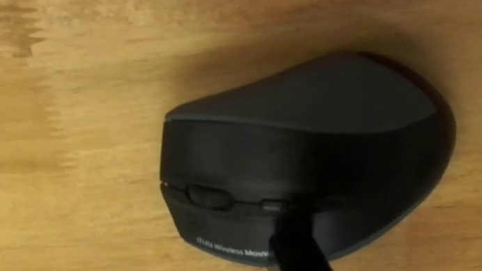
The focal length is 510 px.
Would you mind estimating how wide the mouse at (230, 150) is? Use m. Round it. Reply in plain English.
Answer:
The width of the mouse at (230, 150) is 0.06 m.
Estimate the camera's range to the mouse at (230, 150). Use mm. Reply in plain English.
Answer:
The distance from the camera to the mouse at (230, 150) is 160 mm.
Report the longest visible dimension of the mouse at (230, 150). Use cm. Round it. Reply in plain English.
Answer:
A ruler laid along the mouse at (230, 150) would read about 10 cm.
